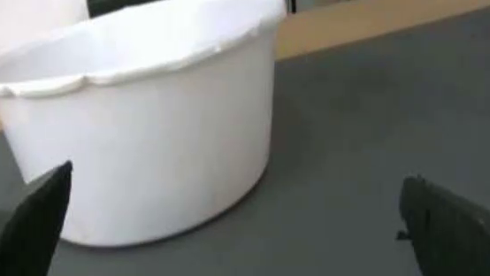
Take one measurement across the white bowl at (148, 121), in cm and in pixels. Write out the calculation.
Actual size ≈ 17.4 cm
Edges: (18, 165), (273, 80)
Size in the image = √((273 − 18)² + (165 − 80)²) = 269 px
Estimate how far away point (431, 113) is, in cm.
34.6
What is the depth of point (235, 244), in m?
0.260
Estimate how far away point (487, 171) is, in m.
0.269
